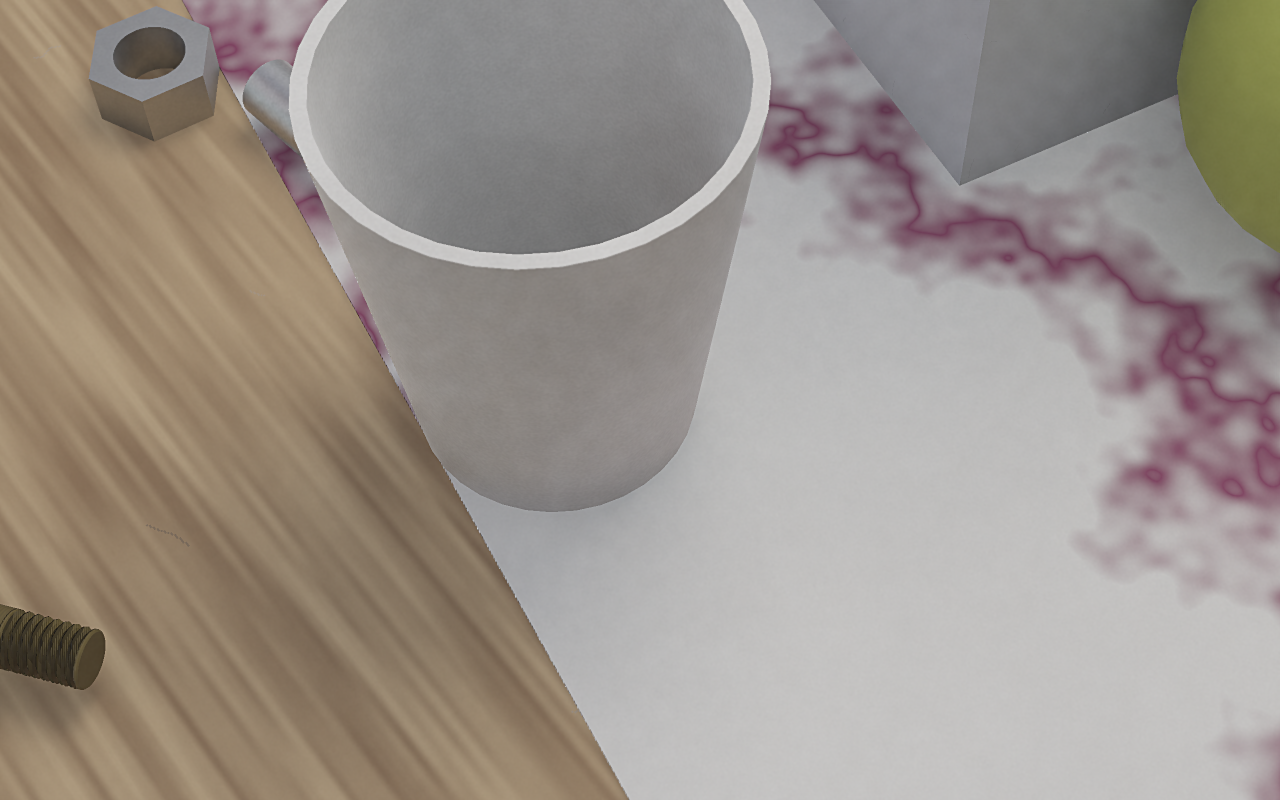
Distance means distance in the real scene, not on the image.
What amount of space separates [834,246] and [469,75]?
0.097 m

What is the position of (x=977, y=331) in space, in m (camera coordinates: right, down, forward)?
(0.071, -0.014, 0.444)

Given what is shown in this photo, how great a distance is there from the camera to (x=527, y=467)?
0.403m

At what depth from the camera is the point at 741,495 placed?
42.2 centimetres

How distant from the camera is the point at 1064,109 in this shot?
1.520ft

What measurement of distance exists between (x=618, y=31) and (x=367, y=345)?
0.308 feet

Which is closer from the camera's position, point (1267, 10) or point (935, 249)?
point (1267, 10)

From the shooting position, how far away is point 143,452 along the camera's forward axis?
432 millimetres

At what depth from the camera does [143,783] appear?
0.390 meters

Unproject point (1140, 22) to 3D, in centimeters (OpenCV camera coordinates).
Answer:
(10.7, -8.1, 45.2)

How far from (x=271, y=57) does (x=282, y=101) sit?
3.0cm

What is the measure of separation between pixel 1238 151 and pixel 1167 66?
0.193 feet

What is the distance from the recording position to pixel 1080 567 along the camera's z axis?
41.1 centimetres

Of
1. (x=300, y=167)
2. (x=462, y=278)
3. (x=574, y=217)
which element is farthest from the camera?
(x=300, y=167)

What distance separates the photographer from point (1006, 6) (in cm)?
42.4

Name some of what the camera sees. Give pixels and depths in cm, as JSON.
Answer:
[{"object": "nut", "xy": [144, 54], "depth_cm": 48.7}]

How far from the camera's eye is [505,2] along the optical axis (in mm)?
393

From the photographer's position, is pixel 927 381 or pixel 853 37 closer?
pixel 927 381
